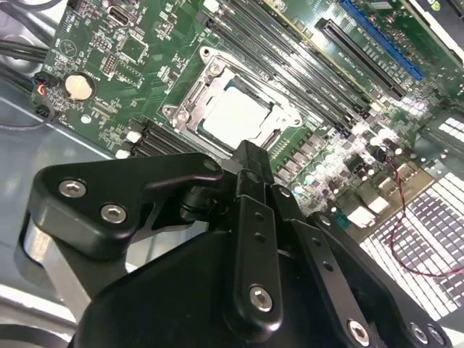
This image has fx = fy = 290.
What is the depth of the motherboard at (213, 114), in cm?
25.0
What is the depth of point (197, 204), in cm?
11.1
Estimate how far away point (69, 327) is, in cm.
13.9
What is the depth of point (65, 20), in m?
0.205
